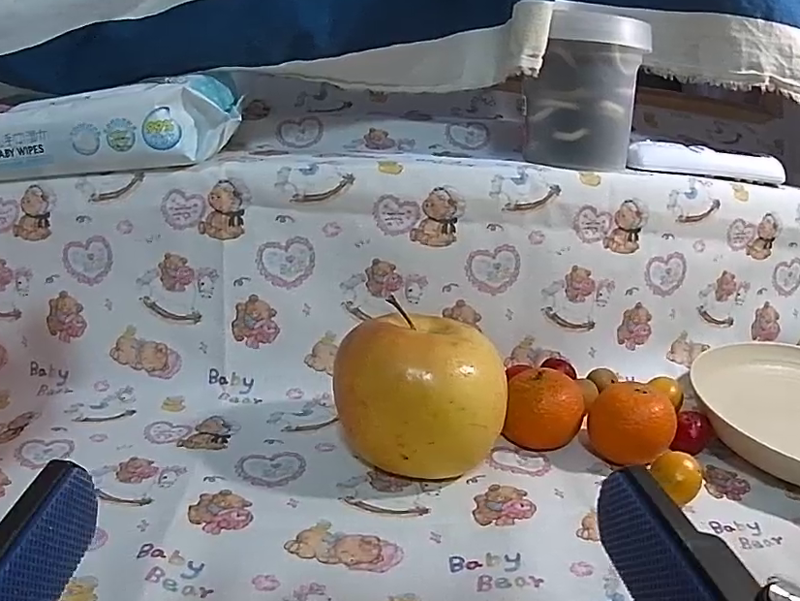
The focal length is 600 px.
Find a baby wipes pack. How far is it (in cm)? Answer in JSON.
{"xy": [149, 125], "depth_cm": 33.2}
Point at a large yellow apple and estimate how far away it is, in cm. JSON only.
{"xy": [418, 383], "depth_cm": 26.7}
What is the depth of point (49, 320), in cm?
37.2
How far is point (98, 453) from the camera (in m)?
0.305
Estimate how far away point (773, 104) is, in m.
0.517
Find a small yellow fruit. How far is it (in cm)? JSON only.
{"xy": [676, 470], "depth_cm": 24.5}
